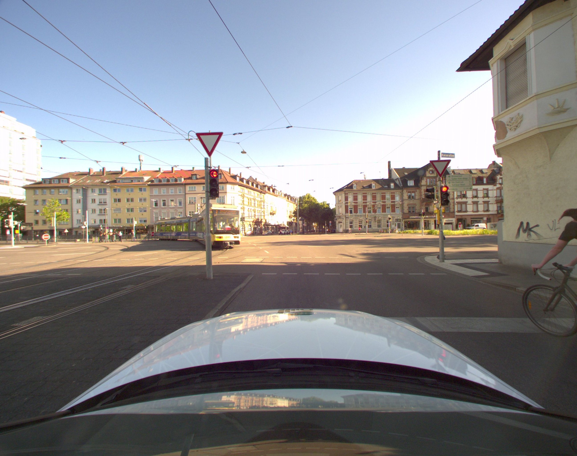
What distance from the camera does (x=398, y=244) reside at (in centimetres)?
1695

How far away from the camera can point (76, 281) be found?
6.15m

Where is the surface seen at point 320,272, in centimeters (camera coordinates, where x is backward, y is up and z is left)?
(-727, -151, -94)

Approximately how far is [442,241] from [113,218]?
7339cm

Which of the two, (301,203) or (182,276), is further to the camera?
(301,203)

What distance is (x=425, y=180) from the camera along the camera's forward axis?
5661cm

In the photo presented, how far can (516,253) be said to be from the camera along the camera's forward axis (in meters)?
7.09

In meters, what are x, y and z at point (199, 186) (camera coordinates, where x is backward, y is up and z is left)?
(-58.26, 10.76, 25.03)

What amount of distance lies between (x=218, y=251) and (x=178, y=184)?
5236 centimetres

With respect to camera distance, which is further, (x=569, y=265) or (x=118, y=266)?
(x=118, y=266)

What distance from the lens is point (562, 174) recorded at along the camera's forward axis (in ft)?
19.2

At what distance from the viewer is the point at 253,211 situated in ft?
226

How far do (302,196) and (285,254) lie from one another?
60519mm

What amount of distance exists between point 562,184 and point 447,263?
3.85m

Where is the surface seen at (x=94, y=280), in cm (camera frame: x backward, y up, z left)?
(-628, -154, 575)

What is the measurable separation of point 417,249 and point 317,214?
184 ft

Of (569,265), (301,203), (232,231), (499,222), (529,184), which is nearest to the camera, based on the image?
(569,265)

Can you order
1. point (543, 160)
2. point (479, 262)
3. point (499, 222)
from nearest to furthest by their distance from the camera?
1. point (543, 160)
2. point (499, 222)
3. point (479, 262)

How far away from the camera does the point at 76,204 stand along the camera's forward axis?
58.7 m

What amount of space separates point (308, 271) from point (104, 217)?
239 ft

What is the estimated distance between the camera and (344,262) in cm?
920

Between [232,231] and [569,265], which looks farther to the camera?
[232,231]

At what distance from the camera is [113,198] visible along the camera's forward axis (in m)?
58.6
